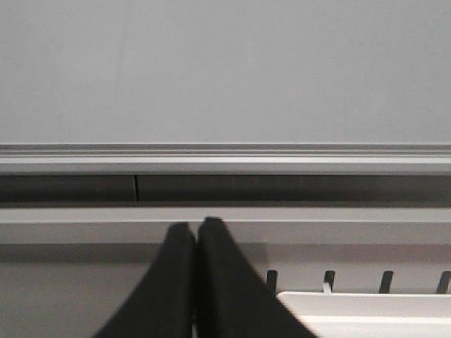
In the photo, the white tray near [401, 332] is found to the right of the gripper.
The estimated depth of the white tray near [401, 332] from the camera is 35.0 cm.
